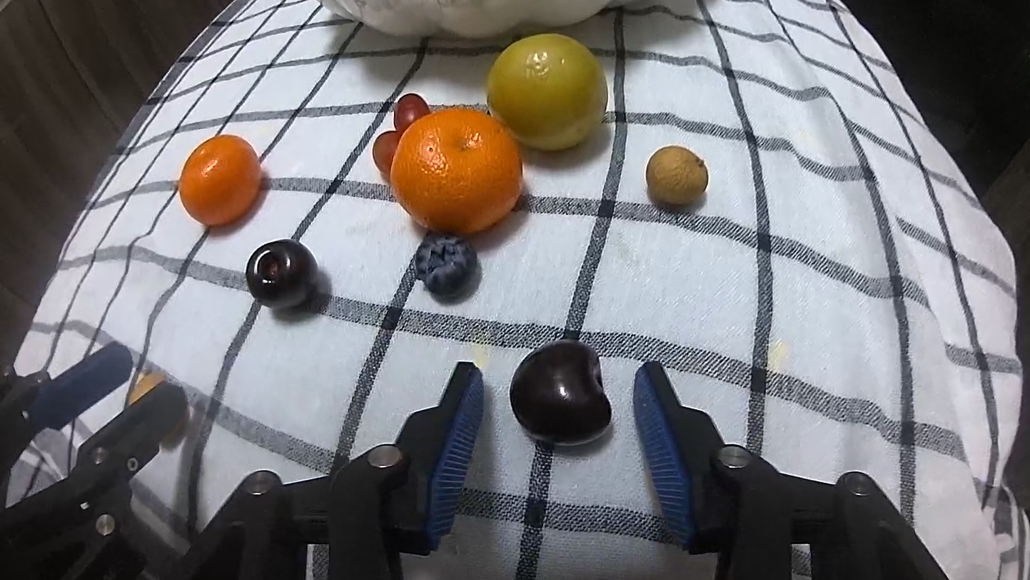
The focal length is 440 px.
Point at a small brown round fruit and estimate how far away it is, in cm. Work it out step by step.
Pixel: (677, 173)
Edges: (677, 146), (677, 206)
Apparent size = 206 - 146 = 60 px
Actual size ≈ 2.2 cm
Depth = focal length · actual size / apparent size = 440 · 2.2 / 60 = 16.1 cm
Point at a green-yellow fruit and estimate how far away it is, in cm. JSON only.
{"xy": [545, 86], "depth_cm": 14.9}
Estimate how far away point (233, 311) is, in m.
0.143
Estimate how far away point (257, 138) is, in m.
0.200
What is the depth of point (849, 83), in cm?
19.6
